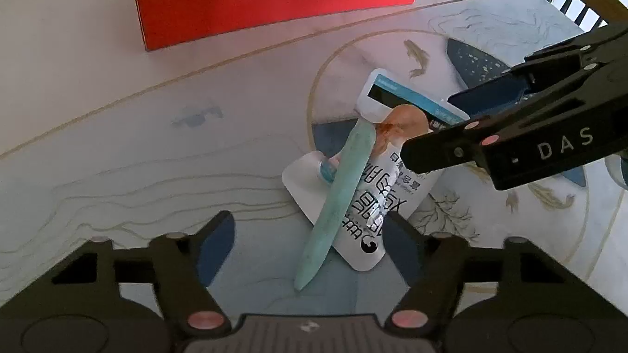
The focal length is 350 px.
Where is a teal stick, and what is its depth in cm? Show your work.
Pixel: (359, 144)
Opposite edges: (300, 290), (368, 122)
Size in pixels = √((368 - 300)² + (290 - 122)²) = 181 px
Physical size ≈ 9.3 cm
Distance = focal length · physical size / size in pixels = 350 · 9.3 / 181 = 18.0 cm
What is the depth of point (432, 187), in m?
0.18
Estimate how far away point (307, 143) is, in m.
0.21
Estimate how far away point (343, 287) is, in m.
0.16
